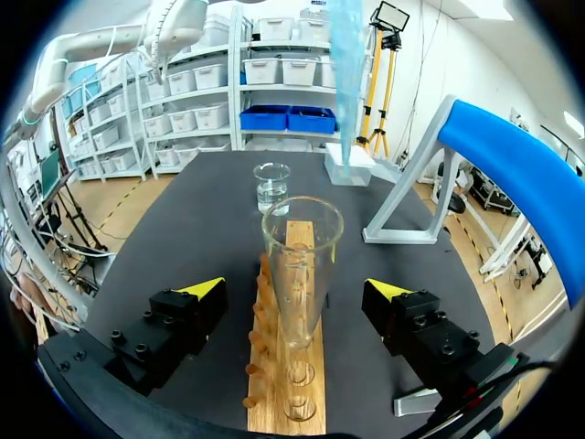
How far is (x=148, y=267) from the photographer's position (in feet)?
0.812

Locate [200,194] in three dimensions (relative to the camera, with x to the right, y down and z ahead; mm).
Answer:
(-226, -45, 415)

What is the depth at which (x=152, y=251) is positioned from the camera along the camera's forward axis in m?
0.275

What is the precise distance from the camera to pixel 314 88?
1.354 meters

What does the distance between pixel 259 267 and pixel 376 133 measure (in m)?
1.848

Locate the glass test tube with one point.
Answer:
(301,265)

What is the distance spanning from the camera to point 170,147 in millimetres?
1882

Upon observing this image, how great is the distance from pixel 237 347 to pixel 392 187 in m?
0.499

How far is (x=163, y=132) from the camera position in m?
1.601

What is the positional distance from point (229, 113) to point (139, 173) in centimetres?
155.1

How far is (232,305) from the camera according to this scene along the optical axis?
224 millimetres

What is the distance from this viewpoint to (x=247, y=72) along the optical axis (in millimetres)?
1247

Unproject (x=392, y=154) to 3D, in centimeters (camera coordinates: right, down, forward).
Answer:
(126.3, -77.9, 223.0)

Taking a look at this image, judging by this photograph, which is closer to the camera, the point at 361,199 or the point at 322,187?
the point at 361,199

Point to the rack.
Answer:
[285,385]

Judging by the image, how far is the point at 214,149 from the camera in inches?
68.22

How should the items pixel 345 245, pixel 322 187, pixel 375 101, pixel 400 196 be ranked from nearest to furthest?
pixel 400 196 < pixel 345 245 < pixel 322 187 < pixel 375 101

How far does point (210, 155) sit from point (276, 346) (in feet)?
1.974

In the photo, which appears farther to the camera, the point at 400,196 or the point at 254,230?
the point at 254,230
